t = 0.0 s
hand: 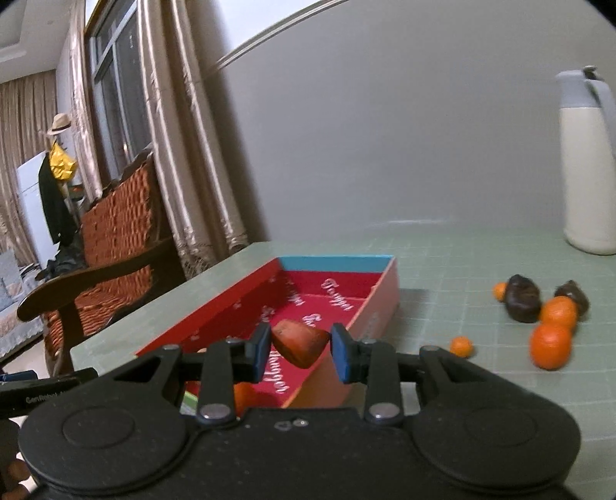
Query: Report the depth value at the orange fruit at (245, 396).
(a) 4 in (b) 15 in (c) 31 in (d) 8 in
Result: d
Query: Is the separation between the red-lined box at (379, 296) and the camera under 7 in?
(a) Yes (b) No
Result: b
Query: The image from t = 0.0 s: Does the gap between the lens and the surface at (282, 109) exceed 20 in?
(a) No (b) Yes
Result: b
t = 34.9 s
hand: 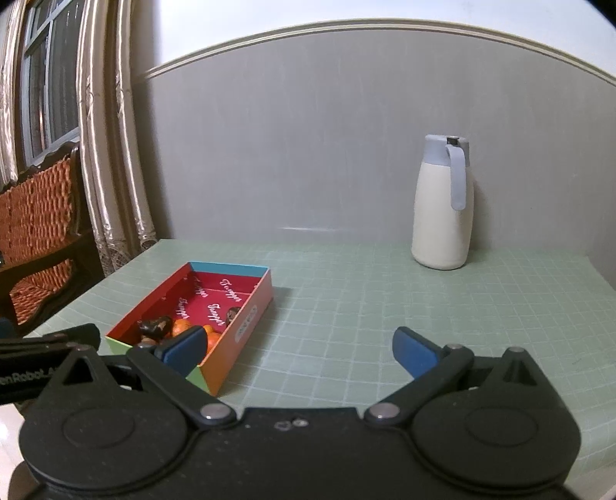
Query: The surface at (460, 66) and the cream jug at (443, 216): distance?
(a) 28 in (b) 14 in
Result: b
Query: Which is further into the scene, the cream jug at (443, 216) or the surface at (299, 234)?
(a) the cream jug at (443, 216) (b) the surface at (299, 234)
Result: b
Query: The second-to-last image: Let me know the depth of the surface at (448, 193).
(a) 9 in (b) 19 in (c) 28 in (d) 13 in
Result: b
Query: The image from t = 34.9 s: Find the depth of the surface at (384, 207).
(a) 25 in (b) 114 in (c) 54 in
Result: a
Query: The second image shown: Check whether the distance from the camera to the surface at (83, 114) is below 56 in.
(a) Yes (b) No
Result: a
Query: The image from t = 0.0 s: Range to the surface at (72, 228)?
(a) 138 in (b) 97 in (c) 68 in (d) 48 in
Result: c
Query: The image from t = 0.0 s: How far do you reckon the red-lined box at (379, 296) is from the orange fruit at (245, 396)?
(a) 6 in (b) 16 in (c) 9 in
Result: a
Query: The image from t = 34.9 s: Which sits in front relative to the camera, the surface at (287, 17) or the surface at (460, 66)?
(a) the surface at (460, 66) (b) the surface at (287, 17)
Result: a
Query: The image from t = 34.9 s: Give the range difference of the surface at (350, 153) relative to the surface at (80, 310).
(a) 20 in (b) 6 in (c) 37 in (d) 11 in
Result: b
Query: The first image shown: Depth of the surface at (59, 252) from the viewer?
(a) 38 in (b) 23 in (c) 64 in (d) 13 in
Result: c
